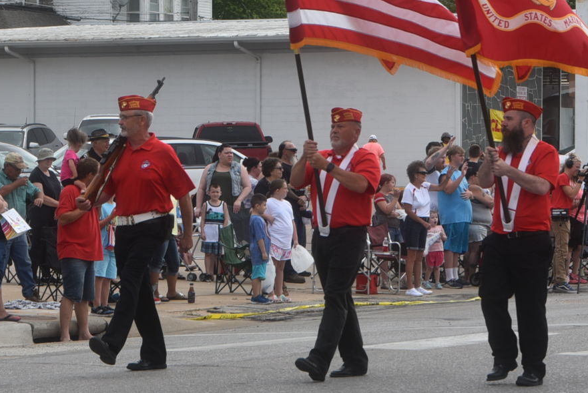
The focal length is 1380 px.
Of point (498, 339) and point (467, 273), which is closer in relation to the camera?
point (498, 339)

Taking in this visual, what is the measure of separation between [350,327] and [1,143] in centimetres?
1747

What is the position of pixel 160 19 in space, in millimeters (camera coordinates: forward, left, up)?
(66796, 6465, 8562)

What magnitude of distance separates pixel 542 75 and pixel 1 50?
51.0ft

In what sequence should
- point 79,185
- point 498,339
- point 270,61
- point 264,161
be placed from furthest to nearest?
1. point 270,61
2. point 264,161
3. point 79,185
4. point 498,339

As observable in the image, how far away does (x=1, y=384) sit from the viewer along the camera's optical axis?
958 cm

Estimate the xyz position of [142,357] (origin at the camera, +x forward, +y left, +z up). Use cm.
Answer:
(1009, 109, -116)

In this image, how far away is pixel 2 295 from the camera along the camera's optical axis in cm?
1574

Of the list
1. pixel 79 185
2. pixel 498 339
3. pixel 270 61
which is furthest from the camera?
pixel 270 61

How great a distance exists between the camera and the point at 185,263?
17.5 meters

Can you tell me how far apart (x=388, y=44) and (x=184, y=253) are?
243 cm

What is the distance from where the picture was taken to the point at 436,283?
1889cm

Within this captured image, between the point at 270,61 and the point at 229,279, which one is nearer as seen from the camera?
the point at 229,279

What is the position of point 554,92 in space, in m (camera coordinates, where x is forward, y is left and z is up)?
(25.28, -4.82, 1.92)

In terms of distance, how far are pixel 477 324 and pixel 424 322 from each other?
716mm

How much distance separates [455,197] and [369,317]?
3.94 metres

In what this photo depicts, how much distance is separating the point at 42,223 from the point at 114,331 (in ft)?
22.6

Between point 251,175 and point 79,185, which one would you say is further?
point 251,175

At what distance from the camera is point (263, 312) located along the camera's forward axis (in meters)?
15.9

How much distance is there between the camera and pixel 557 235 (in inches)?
738

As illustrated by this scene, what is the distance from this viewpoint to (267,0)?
79.5m

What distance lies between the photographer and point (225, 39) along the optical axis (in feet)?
115

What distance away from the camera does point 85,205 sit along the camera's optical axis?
10.8 m
